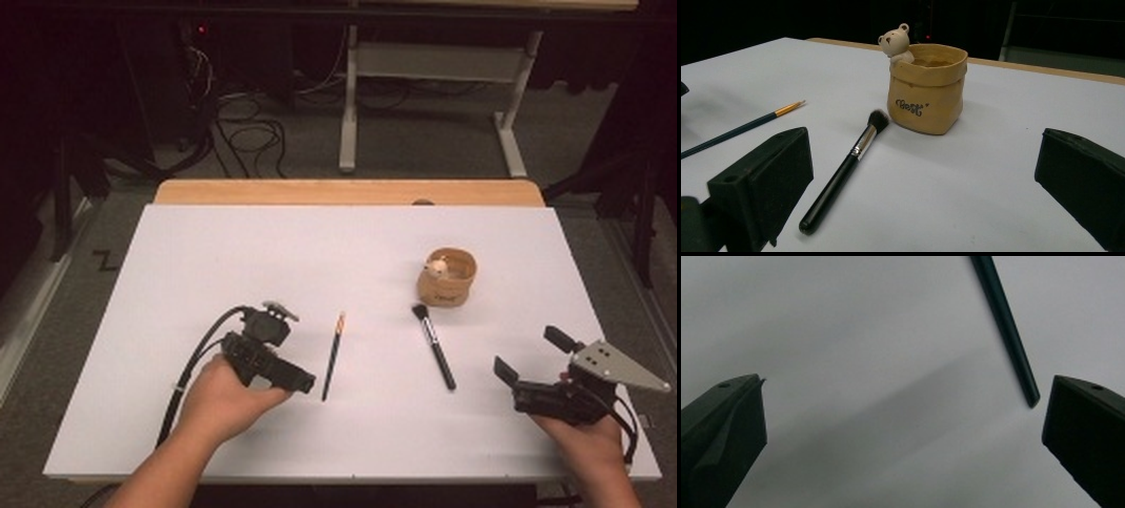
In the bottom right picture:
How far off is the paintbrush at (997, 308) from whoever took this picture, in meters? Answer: Around 0.137 meters
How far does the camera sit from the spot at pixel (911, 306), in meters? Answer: Around 0.132 meters
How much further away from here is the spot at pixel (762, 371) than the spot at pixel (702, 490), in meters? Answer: Around 0.057 meters
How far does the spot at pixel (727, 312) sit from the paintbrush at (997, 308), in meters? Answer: Around 0.113 meters
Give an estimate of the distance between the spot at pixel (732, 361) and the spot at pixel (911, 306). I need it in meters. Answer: Around 0.076 meters
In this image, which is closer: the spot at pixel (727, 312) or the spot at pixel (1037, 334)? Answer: The spot at pixel (727, 312)
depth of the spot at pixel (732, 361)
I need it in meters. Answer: Around 0.116 meters
